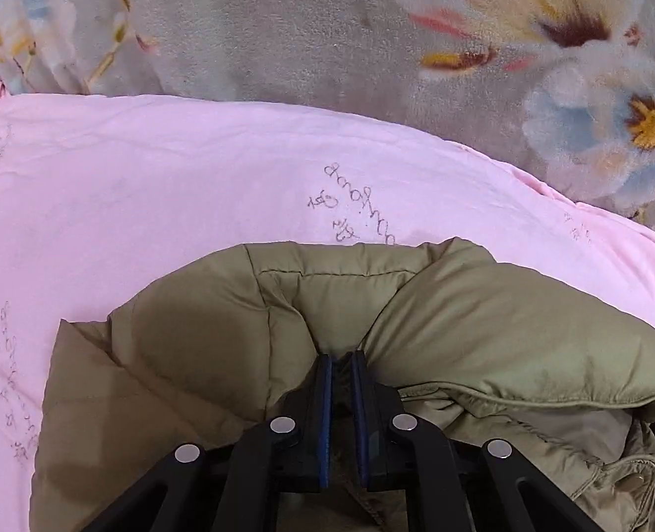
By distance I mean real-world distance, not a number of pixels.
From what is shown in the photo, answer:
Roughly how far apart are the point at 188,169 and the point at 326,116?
0.11m

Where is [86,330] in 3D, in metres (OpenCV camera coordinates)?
(-0.101, 0.024, 0.097)

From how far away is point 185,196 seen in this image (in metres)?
0.15

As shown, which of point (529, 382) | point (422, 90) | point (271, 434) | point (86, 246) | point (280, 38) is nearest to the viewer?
point (271, 434)

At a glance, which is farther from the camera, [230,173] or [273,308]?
[230,173]

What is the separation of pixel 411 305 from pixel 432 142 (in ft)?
0.53

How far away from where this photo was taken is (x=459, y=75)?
7.24 inches

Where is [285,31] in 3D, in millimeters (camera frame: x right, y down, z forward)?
(-32, -171, 175)

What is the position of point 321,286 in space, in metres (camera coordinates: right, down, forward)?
(-0.002, 0.008, 0.113)

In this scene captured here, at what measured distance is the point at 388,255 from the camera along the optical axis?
123mm

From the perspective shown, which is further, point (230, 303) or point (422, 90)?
point (422, 90)

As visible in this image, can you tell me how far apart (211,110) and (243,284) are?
167 mm

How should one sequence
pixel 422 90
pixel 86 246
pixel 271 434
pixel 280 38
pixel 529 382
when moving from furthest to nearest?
pixel 422 90 → pixel 280 38 → pixel 86 246 → pixel 529 382 → pixel 271 434

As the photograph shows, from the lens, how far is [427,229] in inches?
6.26

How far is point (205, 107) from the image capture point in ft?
0.67

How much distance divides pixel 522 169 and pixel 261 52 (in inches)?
9.91

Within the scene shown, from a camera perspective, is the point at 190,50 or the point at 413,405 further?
the point at 190,50

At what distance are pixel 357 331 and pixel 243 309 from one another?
0.142 feet

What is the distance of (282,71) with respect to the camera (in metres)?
0.21

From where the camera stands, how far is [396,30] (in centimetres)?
16.4

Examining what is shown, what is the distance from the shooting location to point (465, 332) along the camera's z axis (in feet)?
0.33

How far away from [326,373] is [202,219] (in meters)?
0.10

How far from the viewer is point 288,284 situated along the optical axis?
113 millimetres
